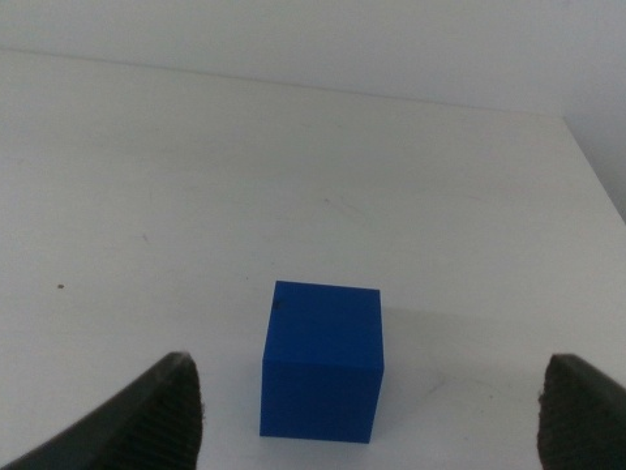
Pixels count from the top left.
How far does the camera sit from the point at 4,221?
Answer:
The camera is 0.383 m from the point at 4,221.
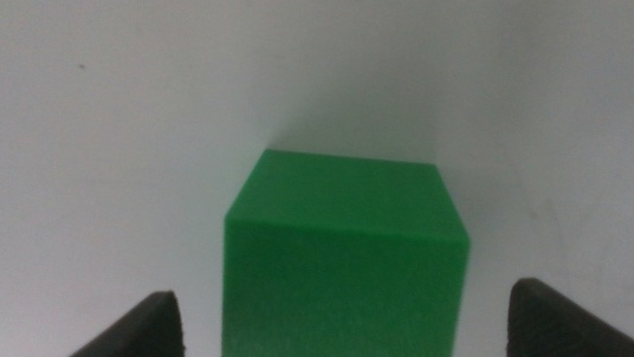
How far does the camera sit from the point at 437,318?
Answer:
The camera is 0.115 m from the point at 437,318.
